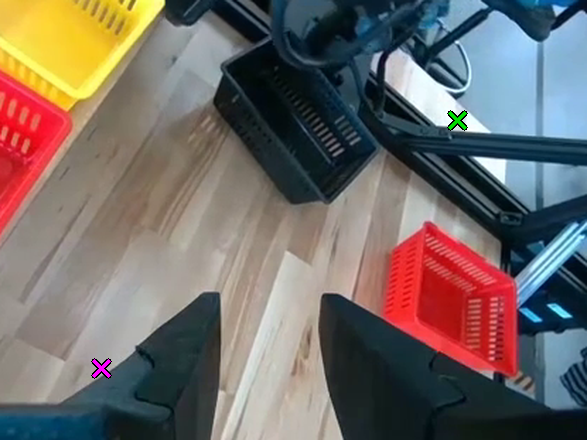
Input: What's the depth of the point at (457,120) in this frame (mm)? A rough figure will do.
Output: around 691 mm
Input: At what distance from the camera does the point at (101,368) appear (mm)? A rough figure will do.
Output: around 306 mm
